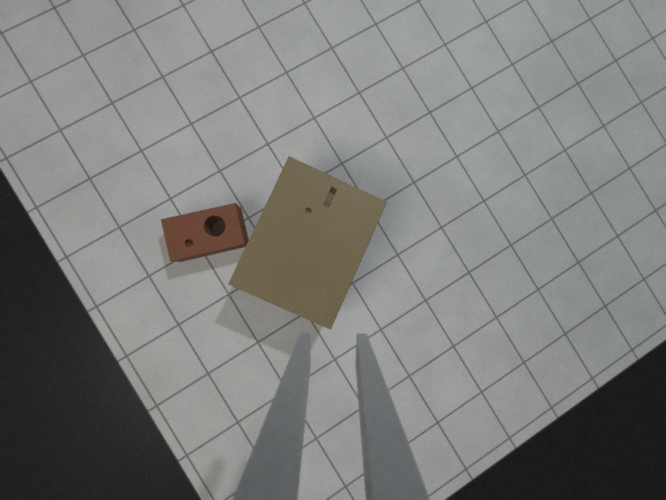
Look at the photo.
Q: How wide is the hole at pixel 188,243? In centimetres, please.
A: 0.7
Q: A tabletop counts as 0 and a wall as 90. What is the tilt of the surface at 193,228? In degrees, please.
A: 0
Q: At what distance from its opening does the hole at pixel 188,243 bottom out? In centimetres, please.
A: 0.5
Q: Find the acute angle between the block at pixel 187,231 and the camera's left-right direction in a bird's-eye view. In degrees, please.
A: 14
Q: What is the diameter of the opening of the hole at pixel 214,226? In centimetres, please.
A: 1.8
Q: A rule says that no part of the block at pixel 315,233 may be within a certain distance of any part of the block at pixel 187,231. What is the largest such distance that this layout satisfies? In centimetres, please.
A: 0.7
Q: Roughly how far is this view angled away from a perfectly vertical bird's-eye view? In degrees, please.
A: 5
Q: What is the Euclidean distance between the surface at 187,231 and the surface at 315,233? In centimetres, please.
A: 10.7
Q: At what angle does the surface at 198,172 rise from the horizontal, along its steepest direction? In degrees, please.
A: 0
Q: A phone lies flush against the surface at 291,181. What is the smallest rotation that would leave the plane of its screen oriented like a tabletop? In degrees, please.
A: 0
